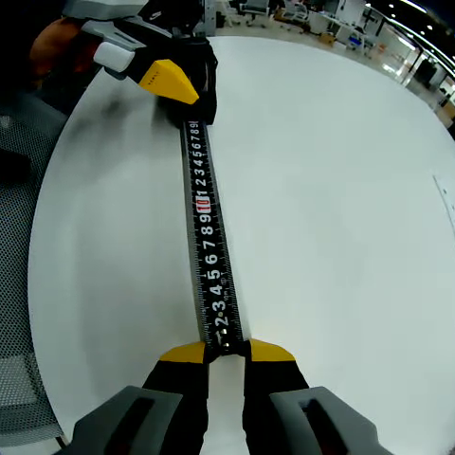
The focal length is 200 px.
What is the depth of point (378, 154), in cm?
18.5
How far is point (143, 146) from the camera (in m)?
0.169
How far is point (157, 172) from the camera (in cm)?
16.1
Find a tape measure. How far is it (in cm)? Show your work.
Pixel: (210, 264)
Opposite edges: (189, 240), (224, 234)
Apparent size = sqrt((224 - 189)**2 + (240 - 234)**2) = 36 px
Actual size ~ 2.3 cm
Depth = focal length * actual size / apparent size = 200 * 2.3 / 36 = 12.8 cm
